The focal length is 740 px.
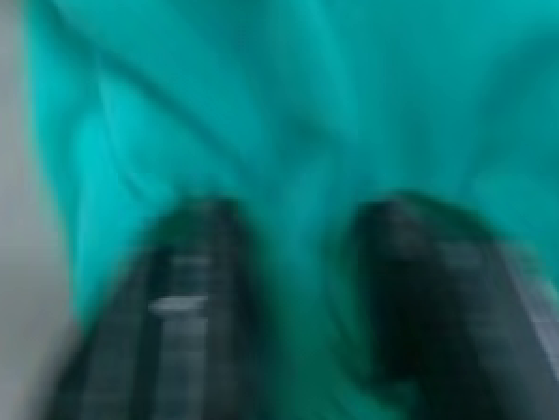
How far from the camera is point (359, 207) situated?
9.9 centimetres

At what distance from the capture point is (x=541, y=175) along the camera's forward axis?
101mm

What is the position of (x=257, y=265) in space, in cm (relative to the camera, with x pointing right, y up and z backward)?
(-0.3, -0.7, -9.4)

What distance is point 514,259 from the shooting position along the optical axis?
7.8cm

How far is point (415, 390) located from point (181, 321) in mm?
27

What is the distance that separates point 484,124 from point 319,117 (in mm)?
23

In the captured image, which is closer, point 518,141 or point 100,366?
point 100,366

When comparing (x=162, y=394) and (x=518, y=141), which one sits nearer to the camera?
(x=162, y=394)

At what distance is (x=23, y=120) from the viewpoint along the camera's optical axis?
0.320ft

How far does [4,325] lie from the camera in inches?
3.62

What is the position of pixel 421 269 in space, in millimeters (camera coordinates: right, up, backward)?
(14, -6, -76)

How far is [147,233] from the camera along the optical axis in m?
0.090

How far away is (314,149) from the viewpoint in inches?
3.97

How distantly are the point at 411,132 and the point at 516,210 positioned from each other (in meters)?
0.018

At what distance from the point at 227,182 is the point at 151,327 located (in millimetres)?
34

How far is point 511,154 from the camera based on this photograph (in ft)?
0.334

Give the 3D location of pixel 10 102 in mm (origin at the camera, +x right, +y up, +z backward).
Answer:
(-37, 15, -98)

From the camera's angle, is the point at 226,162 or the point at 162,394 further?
the point at 226,162

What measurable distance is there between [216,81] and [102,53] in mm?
16

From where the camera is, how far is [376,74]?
10.2 centimetres
